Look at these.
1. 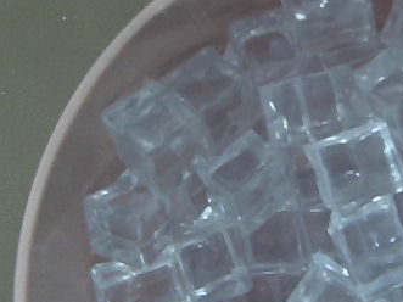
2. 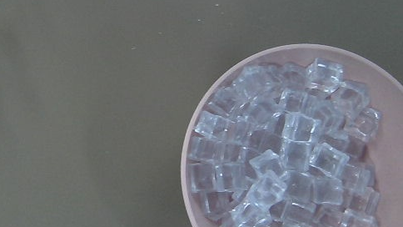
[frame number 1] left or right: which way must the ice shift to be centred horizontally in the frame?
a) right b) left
b

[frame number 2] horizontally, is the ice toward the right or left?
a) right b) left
a

